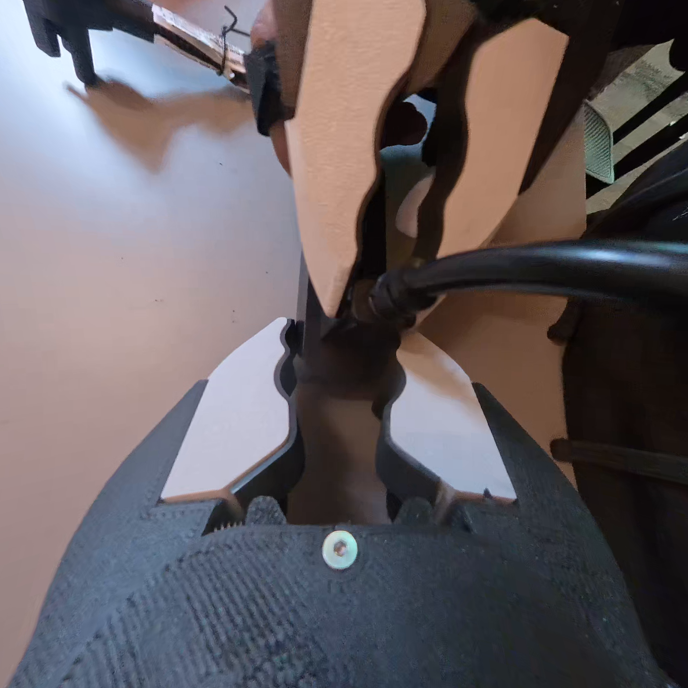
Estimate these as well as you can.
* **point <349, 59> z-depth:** 7 centimeters.
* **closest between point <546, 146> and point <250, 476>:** Point <250, 476>.
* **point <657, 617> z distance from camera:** 15 centimeters.
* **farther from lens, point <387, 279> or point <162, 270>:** Point <162, 270>.
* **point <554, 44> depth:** 8 centimeters.
